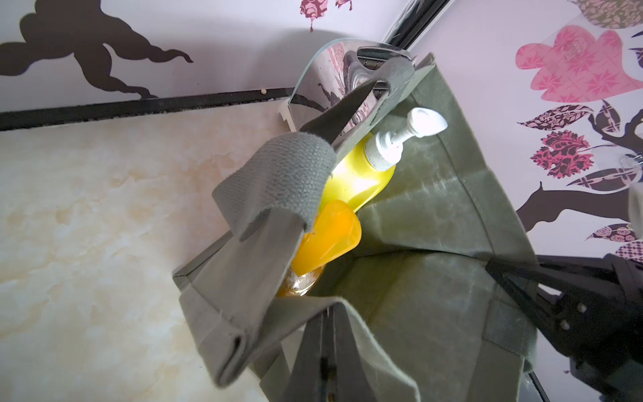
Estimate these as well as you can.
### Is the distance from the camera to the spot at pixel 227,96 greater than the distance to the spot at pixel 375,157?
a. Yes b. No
a.

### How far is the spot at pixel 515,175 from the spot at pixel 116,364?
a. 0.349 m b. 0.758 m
b.

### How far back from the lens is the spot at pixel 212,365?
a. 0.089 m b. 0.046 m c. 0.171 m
a.

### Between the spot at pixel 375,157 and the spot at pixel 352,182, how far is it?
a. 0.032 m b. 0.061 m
a.

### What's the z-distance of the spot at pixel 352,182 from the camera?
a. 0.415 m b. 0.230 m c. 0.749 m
b.

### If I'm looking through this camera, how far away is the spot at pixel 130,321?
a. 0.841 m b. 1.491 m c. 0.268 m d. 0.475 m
c.

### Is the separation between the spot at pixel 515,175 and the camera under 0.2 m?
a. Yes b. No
b.

